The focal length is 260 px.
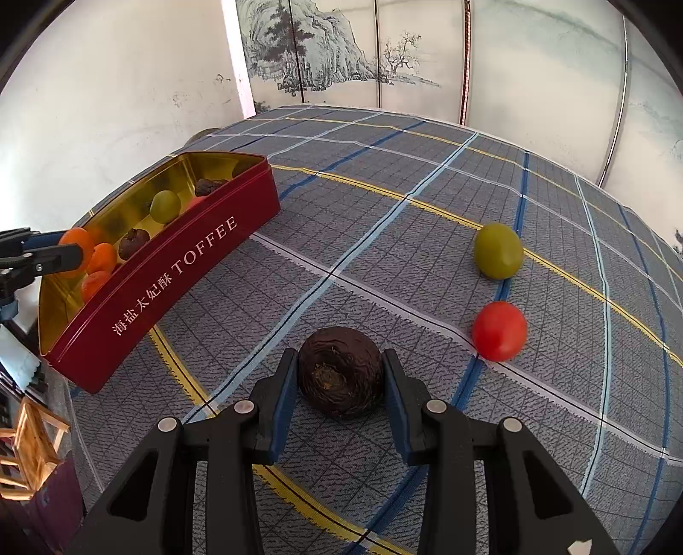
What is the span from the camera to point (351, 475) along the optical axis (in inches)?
3.64

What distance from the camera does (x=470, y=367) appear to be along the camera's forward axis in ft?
0.394

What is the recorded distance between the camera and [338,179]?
250 millimetres

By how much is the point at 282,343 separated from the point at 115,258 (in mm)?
206

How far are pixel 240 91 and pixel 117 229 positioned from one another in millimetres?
1745

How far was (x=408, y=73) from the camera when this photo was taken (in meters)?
0.708

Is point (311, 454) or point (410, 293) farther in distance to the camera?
point (410, 293)

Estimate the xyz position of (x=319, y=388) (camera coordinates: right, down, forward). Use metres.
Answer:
(-0.008, 0.039, 0.102)

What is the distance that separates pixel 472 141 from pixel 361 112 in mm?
251

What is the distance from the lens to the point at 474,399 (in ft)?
0.358

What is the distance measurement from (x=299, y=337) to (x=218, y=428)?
0.079m

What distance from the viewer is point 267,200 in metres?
0.202

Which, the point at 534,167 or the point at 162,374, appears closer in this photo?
the point at 162,374

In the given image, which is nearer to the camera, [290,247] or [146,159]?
[290,247]

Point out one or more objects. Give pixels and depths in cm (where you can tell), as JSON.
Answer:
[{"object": "dark brown wrinkled fruit", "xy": [340, 372], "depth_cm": 10.2}, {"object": "tin", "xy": [170, 273], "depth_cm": 15.0}, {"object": "red fruit", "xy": [498, 330], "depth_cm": 10.8}, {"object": "wooden stool", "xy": [30, 448]}, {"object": "green fruit", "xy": [497, 250], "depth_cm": 13.9}]

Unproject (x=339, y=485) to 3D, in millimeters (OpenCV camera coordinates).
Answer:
(0, 82, 90)

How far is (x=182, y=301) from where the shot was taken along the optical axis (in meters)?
0.162

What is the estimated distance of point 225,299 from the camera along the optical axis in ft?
0.526
